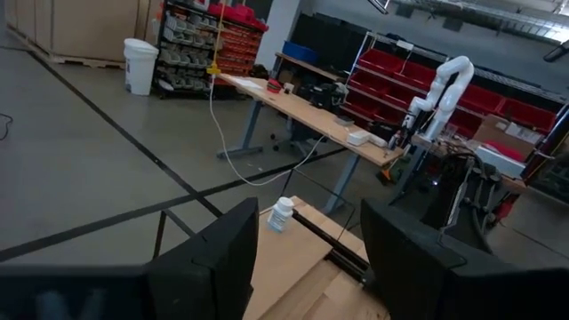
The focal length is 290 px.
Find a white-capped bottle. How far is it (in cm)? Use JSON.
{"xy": [281, 212], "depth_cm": 72.1}
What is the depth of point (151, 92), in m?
4.016
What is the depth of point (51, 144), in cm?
220.5
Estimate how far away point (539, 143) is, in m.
2.467
